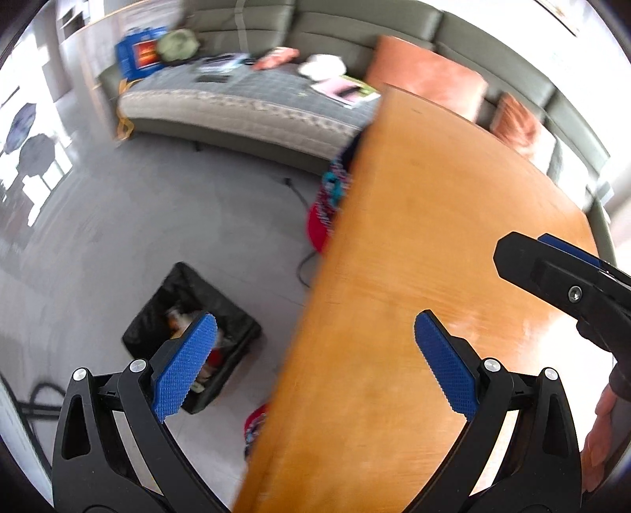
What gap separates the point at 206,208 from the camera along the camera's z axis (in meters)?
1.038

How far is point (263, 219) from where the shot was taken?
3.431 feet

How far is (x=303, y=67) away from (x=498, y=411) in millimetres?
1218

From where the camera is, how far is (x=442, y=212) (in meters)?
0.272

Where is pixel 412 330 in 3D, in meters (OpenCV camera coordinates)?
(0.086, 0.070, 0.200)

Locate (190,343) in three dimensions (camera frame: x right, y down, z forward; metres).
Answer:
(-0.052, 0.037, 0.085)

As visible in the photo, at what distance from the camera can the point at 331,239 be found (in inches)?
9.16

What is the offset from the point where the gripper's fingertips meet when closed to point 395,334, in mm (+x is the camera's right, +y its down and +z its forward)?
(68, 36, 67)

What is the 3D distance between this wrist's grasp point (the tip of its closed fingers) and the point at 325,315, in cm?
6.9

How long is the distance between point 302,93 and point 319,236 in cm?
58.5

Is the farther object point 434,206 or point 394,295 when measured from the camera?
point 434,206

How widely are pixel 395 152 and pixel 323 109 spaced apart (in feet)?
2.016

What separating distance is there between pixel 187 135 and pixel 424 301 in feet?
4.142

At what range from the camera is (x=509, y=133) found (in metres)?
0.801

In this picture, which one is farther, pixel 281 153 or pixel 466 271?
pixel 281 153

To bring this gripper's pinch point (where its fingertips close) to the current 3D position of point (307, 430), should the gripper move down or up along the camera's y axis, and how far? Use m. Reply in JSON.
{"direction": "down", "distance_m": 0.102}

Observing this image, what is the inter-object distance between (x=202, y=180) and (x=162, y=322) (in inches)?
29.56

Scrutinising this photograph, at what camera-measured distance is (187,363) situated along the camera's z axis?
0.262 feet

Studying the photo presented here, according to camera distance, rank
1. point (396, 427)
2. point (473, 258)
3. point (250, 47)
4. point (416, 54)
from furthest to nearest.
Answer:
point (250, 47)
point (416, 54)
point (473, 258)
point (396, 427)

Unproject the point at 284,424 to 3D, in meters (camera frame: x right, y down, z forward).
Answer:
(-0.025, 0.131, 0.152)

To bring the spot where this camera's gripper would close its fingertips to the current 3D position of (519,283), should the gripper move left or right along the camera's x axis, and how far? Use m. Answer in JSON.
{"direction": "right", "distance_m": 0.083}

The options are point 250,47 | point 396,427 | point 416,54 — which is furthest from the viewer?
point 250,47

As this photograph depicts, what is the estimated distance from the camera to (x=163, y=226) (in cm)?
96.6

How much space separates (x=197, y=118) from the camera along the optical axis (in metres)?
0.854

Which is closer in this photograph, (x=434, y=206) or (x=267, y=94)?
(x=434, y=206)

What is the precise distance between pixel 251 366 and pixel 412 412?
2.369ft

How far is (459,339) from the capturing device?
0.267 feet
